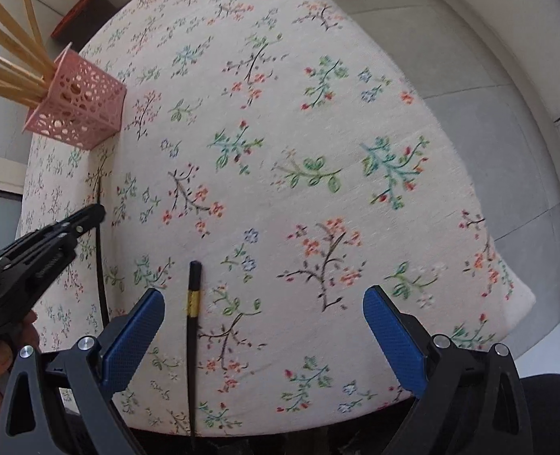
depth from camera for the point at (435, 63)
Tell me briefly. 369mm from the camera.
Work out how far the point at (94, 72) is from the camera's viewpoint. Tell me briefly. Roughly 166mm.
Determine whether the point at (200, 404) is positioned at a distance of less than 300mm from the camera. Yep.
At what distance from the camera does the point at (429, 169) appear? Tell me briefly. 135mm from the camera.
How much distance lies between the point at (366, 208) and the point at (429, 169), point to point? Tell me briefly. Looks like 50mm.
